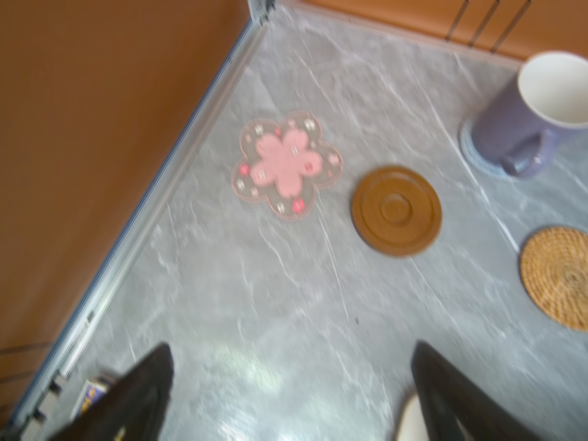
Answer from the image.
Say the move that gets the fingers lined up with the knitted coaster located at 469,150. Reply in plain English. 24.1 cm right and 1.3 cm up to line up with the knitted coaster located at 469,150.
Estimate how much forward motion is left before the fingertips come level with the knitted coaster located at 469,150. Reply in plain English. About 26.7 cm along the axis.
